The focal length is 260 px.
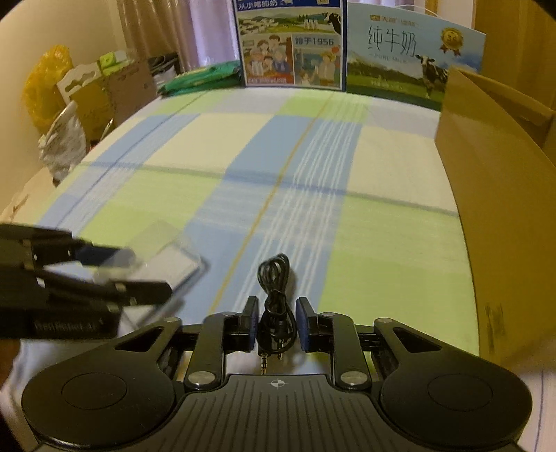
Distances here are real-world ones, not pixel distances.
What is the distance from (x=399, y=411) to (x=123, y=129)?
0.602m

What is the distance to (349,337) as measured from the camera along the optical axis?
7.8cm

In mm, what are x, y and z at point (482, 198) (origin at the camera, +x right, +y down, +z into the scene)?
(182, -37, 175)

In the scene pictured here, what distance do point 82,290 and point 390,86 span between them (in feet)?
1.813

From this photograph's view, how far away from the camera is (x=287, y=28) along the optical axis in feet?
1.244

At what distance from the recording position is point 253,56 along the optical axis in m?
0.444

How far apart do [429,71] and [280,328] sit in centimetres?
51.5

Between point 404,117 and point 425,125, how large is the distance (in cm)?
4.2

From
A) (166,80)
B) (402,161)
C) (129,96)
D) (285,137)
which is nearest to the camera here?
(402,161)

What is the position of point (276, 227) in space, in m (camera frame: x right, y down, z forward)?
(-0.002, -0.012, 0.241)

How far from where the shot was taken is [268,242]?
23.0 cm

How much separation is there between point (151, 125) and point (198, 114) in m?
0.101

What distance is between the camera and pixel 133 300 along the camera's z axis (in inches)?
5.66

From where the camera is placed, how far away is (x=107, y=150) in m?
0.395

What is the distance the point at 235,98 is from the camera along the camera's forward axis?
46.9 cm

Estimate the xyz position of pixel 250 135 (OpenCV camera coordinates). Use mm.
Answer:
(-40, -154, 359)

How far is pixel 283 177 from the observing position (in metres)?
0.290

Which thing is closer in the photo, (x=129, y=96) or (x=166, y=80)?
(x=129, y=96)

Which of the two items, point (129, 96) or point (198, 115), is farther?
point (129, 96)

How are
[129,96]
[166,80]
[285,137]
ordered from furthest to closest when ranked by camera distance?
1. [166,80]
2. [129,96]
3. [285,137]

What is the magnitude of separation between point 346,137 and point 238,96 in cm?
27.3

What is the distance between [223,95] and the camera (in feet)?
1.616
